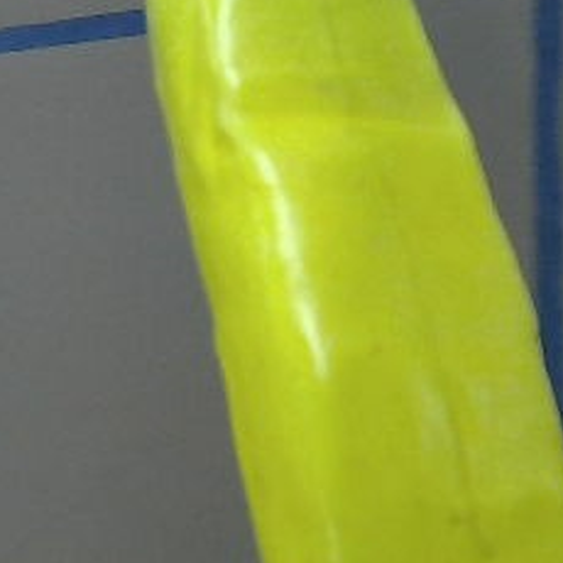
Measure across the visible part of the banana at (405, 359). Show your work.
Actual size ~ 3.8 cm
Edges: (226, 396), (535, 334)
Size in the image = sqrt((535 - 226)**2 + (396 - 334)**2) = 315 px
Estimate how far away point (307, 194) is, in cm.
12.9
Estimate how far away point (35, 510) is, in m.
0.411
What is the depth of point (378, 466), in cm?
12.3
